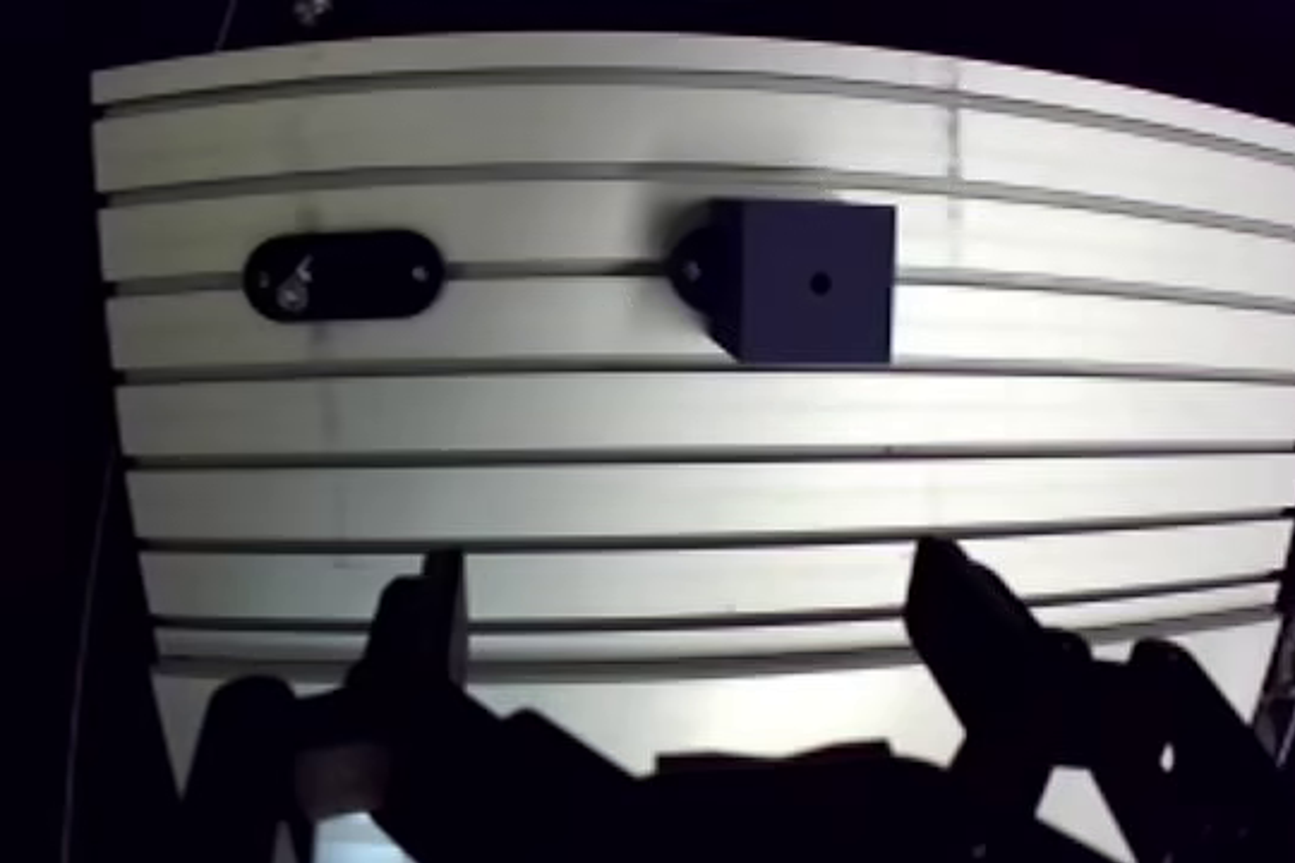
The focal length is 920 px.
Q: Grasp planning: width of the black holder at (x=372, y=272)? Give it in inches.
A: That'd be about 1.8 inches.
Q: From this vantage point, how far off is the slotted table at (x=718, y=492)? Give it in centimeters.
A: About 50.0 centimeters.
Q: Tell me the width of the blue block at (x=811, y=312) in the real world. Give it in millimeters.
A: Around 75 millimeters, I'd say.
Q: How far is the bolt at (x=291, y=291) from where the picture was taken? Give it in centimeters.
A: It's roughly 42.0 centimeters from the lens.
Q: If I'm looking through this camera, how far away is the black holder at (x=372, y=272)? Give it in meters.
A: Roughly 0.453 meters.
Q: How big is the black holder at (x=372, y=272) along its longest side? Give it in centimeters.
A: close to 10.6 centimeters
